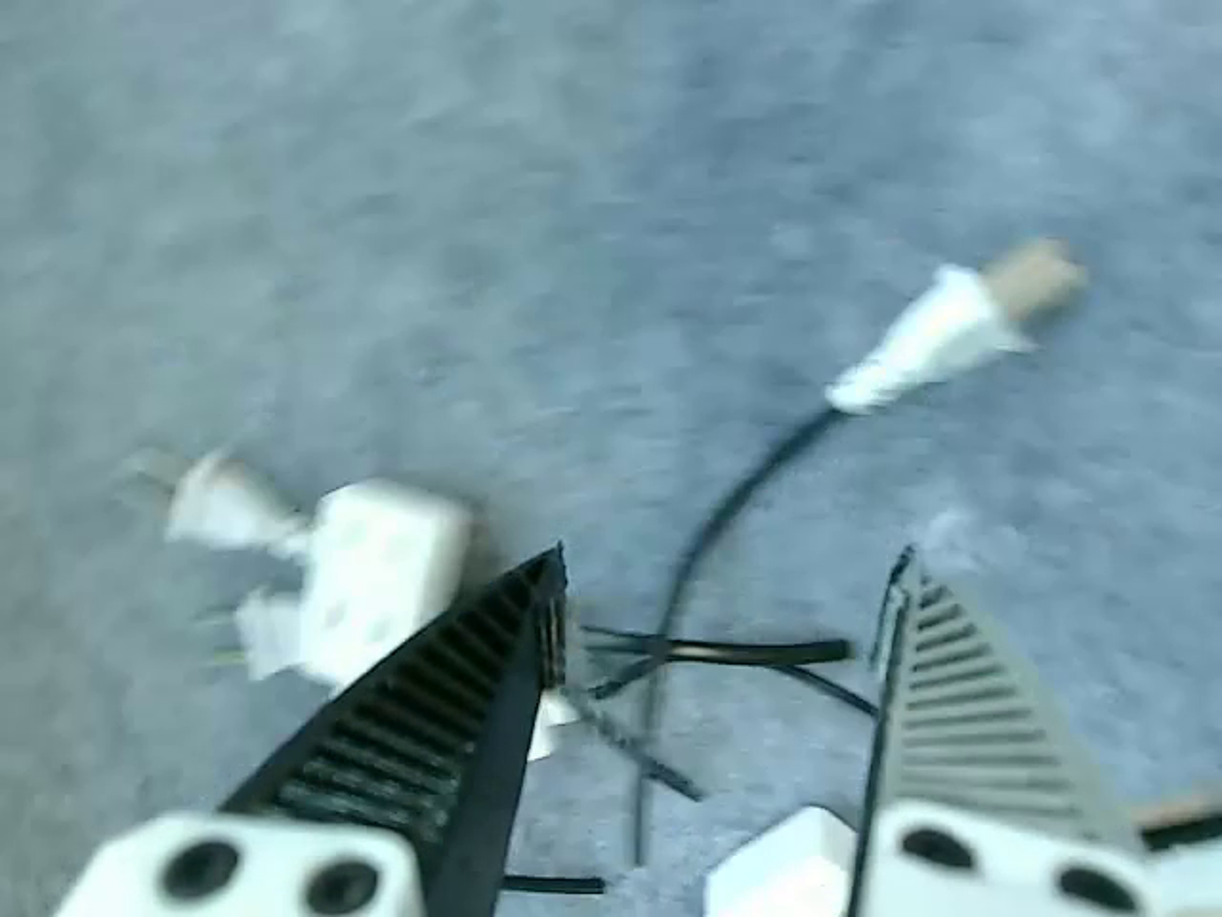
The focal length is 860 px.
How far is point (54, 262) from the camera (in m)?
0.206
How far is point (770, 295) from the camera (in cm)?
19.5
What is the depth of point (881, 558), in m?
0.221
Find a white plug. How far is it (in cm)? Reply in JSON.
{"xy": [965, 319], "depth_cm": 18.6}
